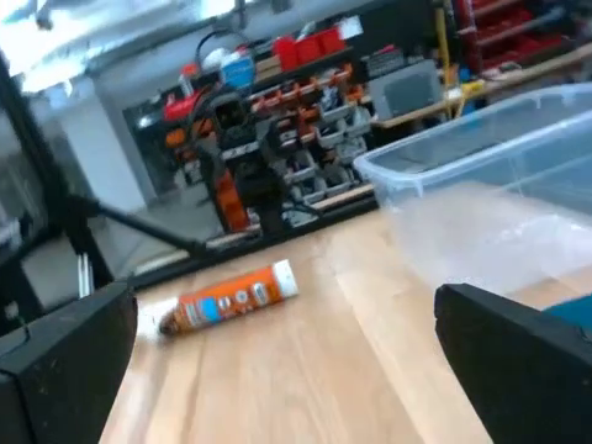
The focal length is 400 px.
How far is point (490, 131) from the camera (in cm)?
49.0
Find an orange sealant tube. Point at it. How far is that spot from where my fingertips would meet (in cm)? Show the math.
Where the fingertips would meet: at (286, 292), depth ≈ 10.9 cm
Orange sealant tube: at (263, 287), depth ≈ 53.4 cm
Ahead = object depth - fingertip depth = 53.4 - 10.9 = 42.5 cm
Right of the fingertips ≈ 1.0 cm
Down from the fingertips ≈ 6.7 cm
Straight-line distance = √(ahead² + right² + down²) = √(42.5² + 1.0² + 6.7²) = 43.0 cm
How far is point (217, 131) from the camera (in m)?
0.615
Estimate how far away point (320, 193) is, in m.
2.333
